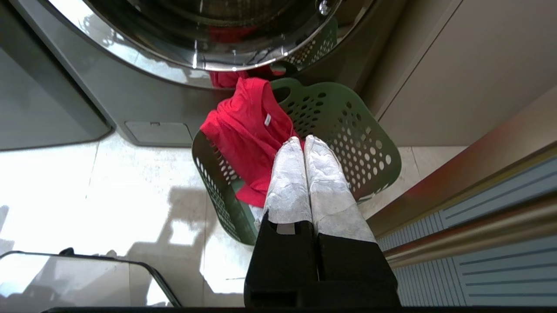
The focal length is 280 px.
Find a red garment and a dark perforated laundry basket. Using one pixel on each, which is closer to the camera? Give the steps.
Red garment: pixel (248, 141), depth ≈ 62.0 cm
Dark perforated laundry basket: pixel (325, 109), depth ≈ 71.4 cm
Depths: 62.0 < 71.4
Closer: red garment
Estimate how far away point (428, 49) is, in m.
0.571
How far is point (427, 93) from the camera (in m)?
0.698
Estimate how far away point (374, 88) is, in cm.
72.6
